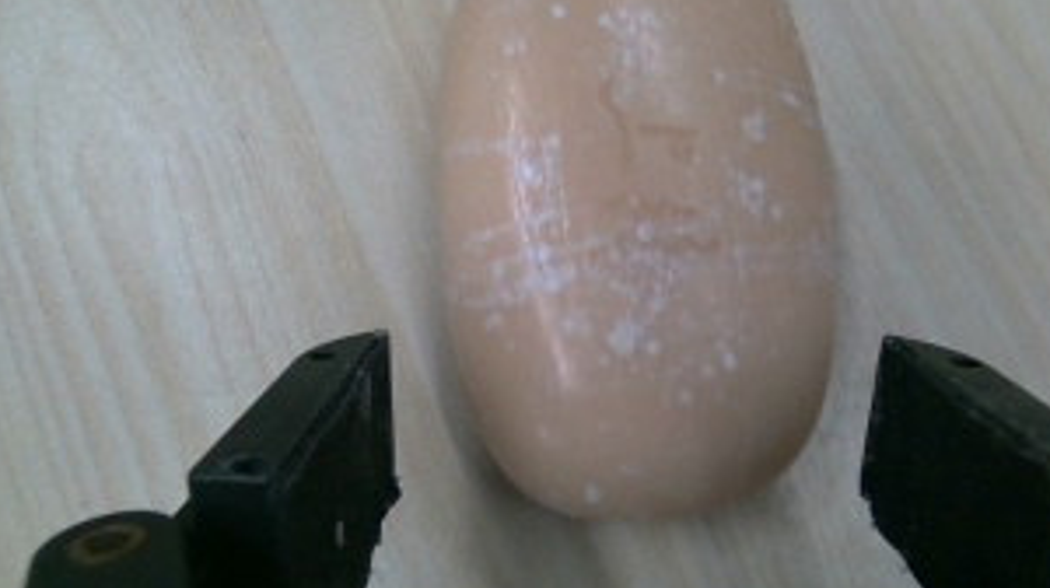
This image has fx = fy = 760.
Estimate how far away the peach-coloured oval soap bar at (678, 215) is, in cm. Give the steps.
True size ≈ 5.5 cm
Opposite edges: (442, 215), (831, 215)
Size in the image = 831 - 442 = 389 px
Depth = focal length · true size / size in the image = 760 · 5.5 / 389 = 10.7 cm
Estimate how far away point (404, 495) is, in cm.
12.6
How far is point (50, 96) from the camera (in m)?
0.128
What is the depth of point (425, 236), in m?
0.129
